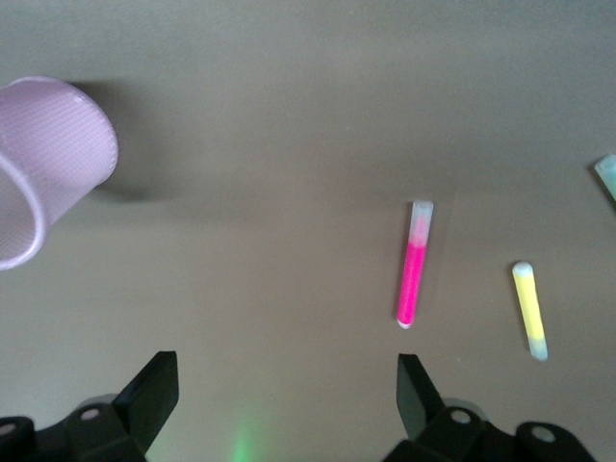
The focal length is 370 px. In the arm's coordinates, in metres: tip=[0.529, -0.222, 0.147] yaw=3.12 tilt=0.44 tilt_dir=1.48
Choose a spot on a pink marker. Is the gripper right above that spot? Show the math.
Pink marker: at (422, 207)
Going straight down, the gripper lands at: (302, 213)
Gap right in the image ≈ 0.094 m
Gap up in the image ≈ 0.007 m
Image right, in the arm's axes = (cos(yaw), sin(yaw)) = (cos(3.12), sin(3.12)) = (-1.000, 0.022)
Image up, in the arm's axes = (-sin(yaw), cos(yaw)) = (-0.022, -1.000)
Move = gap right × image right + gap up × image up = 0.094 × (-1.000, 0.022) + 0.007 × (-0.022, -1.000) = (-0.094, -0.005) m
New position = tip + move = (0.529, -0.222) + (-0.094, -0.005) = (0.435, -0.227) m
Distance to move = √((-0.094)² + (-0.005)²) = 0.094 m
Lined up (within 0.02 m)? 0.094 ≥ 0.02, so no
